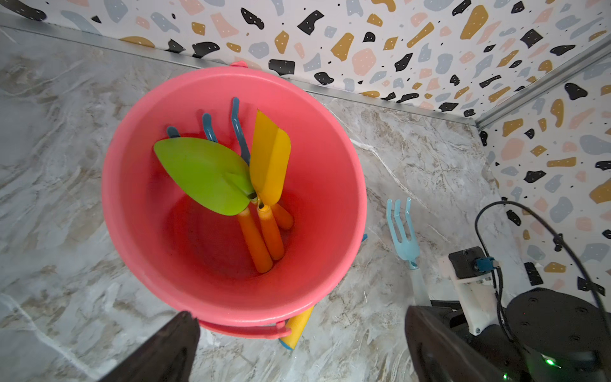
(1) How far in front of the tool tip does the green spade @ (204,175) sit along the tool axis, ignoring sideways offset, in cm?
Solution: About 13.1 centimetres
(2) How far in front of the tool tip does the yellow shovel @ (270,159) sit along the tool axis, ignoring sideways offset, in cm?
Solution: About 13.9 centimetres
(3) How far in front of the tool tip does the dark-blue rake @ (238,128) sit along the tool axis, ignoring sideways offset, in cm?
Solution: About 18.3 centimetres
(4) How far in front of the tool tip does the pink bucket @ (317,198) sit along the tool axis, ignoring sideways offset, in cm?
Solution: About 18.7 centimetres
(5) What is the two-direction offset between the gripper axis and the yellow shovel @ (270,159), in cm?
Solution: Left: 3.1 centimetres, up: 2.7 centimetres
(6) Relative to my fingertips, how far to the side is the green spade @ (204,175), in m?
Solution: Left: 0.093 metres
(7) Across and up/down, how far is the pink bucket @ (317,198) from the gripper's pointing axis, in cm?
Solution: Right: 2.0 centimetres, down: 3.8 centimetres
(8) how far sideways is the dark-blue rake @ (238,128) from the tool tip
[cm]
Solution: Left: 7.1 centimetres
